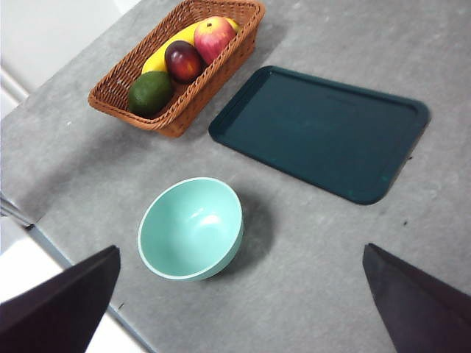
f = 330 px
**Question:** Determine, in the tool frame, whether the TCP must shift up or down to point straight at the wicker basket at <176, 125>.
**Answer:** down

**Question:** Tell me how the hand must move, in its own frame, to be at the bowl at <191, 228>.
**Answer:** left 6.2 centimetres, then down 13.7 centimetres, then forward 25.5 centimetres

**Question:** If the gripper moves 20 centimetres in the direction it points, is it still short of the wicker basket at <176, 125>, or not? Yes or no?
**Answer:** yes

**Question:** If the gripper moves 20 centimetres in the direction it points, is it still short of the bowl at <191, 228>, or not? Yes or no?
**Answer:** yes

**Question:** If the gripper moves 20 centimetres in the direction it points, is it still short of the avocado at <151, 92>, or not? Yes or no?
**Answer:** yes

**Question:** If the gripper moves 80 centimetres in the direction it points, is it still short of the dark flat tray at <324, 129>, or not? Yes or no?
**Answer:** no

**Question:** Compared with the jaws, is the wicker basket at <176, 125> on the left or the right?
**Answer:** left

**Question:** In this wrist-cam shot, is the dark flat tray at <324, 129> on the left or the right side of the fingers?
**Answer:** right

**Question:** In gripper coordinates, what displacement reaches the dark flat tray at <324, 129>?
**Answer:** right 11.2 centimetres, then down 3.2 centimetres, then forward 33.7 centimetres

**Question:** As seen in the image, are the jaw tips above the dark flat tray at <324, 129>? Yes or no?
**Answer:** no

